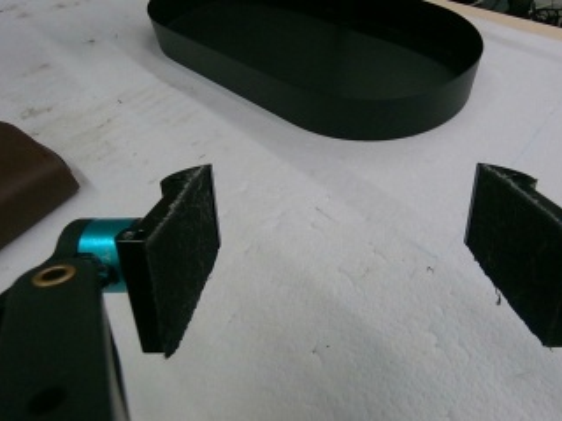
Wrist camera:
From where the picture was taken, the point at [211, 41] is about 34cm away.
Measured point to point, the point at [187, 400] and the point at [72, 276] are 9cm apart.
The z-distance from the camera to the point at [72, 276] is 7cm.
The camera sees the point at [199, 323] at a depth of 16cm.
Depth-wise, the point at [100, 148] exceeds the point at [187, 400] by 11cm.
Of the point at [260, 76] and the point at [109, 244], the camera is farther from the point at [260, 76].
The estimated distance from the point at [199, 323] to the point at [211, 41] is 27cm.
